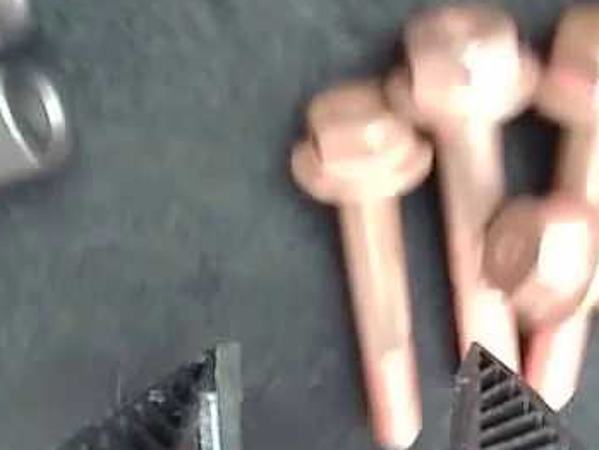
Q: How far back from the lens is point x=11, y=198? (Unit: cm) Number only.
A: 15.1
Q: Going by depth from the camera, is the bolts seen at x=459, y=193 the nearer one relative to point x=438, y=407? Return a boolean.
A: true
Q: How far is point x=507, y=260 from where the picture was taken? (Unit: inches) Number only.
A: 5.2
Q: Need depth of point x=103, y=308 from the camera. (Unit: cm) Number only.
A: 15.8
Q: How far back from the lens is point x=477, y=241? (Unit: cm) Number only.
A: 13.7
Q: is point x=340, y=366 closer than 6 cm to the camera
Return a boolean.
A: false
